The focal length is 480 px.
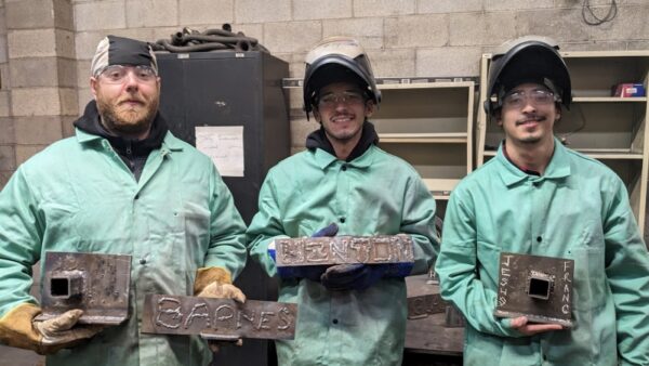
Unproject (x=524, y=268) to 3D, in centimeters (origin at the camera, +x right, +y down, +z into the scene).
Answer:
(51, 22, 124)

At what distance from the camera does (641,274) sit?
128 cm

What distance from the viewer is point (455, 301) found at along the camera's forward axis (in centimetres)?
136

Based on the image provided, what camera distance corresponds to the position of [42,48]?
3.39 meters

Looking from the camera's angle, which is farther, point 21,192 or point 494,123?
point 494,123

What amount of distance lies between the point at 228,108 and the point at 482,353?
183 cm

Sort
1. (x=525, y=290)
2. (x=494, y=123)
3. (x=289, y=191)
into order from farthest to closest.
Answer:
1. (x=494, y=123)
2. (x=289, y=191)
3. (x=525, y=290)

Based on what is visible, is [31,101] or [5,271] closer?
[5,271]

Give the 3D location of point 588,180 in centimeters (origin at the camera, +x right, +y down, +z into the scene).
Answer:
(72, -1, 132)

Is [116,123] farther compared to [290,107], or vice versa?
[290,107]

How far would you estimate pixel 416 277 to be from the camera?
270 centimetres

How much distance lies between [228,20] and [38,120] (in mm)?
1541

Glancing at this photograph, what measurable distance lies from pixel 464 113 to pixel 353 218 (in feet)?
6.10

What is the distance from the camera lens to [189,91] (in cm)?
266

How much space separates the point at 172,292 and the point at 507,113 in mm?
1083

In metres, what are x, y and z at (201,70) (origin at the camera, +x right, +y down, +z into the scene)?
(-0.67, -0.61, 2.63)

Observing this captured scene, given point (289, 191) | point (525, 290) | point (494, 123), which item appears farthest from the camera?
point (494, 123)

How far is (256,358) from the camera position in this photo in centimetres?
266

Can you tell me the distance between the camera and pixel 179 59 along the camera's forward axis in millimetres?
2643

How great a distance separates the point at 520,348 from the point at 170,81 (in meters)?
2.19

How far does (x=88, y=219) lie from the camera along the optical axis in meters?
1.34

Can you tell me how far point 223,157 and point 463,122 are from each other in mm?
1530

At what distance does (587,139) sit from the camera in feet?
9.68
